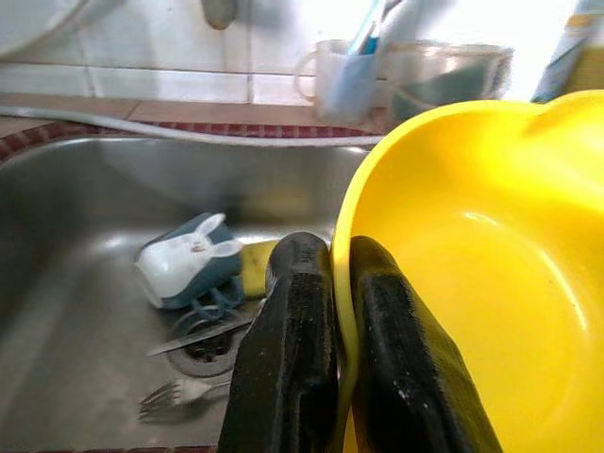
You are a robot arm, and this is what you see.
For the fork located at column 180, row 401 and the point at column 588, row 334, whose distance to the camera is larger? the fork located at column 180, row 401
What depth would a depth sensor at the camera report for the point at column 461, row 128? roughly 0.111 metres
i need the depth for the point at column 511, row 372 roughly 0.132 metres
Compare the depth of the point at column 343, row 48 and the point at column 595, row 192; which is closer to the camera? the point at column 595, row 192
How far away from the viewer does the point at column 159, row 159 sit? roughly 0.420 metres
